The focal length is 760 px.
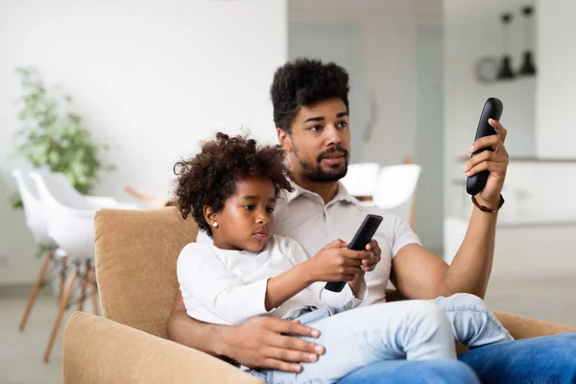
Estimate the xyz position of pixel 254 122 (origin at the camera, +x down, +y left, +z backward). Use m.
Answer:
(-0.57, 0.27, -6.16)

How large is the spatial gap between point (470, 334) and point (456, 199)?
5396 millimetres

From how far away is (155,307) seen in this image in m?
1.78

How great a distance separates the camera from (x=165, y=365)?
1.39m

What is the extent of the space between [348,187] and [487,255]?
331 cm

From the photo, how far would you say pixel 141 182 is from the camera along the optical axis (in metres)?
5.96

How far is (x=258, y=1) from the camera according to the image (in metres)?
6.22

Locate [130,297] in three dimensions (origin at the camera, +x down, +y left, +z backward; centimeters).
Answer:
(24, 37, -175)

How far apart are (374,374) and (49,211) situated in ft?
9.86

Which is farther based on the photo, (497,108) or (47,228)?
(47,228)

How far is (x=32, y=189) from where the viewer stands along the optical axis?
4.60m

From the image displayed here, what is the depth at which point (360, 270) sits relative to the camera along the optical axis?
4.75 ft

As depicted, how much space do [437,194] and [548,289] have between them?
8.97 ft

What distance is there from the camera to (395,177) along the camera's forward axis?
454cm

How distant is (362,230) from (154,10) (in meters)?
5.05

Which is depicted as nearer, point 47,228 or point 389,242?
point 389,242

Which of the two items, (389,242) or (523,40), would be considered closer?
(389,242)

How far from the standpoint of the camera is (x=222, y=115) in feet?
20.1

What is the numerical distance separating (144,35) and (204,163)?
4.58 m

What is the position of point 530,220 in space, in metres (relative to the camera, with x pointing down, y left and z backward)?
(0.25, -2.10, -6.56)

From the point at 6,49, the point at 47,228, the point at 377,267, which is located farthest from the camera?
the point at 6,49

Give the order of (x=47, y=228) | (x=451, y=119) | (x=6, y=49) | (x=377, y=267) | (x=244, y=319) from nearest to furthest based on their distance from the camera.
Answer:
1. (x=244, y=319)
2. (x=377, y=267)
3. (x=47, y=228)
4. (x=6, y=49)
5. (x=451, y=119)

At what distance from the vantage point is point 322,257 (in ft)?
4.47
